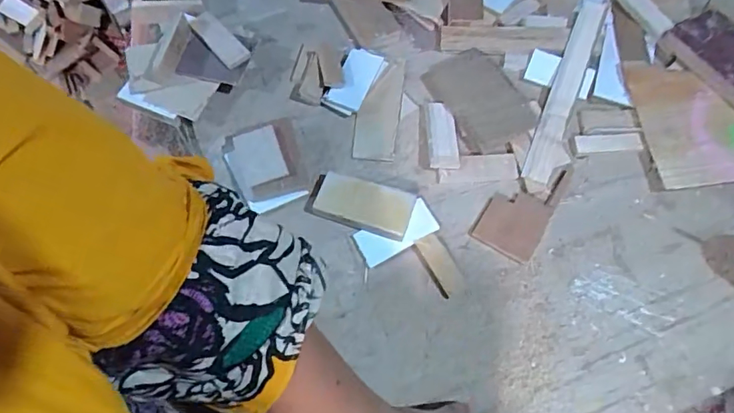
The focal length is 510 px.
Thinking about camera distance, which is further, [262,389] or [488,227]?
[488,227]

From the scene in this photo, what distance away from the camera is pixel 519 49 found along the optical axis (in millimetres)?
643

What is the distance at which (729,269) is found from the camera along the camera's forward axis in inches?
21.71

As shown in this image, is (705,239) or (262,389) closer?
(262,389)

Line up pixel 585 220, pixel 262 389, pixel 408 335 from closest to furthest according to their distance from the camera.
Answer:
1. pixel 262 389
2. pixel 408 335
3. pixel 585 220

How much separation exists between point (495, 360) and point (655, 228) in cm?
23.9

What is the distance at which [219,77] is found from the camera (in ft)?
1.950

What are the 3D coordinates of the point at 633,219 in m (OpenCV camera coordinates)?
(0.296, 0.015, 0.573)

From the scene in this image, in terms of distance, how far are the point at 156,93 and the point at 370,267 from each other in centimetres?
31.7

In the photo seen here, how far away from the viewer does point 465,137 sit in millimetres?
602

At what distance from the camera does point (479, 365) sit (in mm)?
505

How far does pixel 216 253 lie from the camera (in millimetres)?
266

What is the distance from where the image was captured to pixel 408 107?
62.2 centimetres

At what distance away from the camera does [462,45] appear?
65.4cm

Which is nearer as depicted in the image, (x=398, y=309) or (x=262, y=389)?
(x=262, y=389)

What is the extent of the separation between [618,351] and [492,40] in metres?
0.394

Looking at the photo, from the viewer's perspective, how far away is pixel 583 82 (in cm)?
62.6

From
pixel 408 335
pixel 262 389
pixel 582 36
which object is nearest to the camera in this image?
pixel 262 389

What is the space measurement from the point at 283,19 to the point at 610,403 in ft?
1.910

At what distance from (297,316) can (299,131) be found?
1.108ft

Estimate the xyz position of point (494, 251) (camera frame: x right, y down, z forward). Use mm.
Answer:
(138, 48, 554)

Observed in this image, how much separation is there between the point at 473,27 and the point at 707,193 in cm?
33.7

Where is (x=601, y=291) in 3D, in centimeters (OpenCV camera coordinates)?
(24.4, 8.9, 53.7)
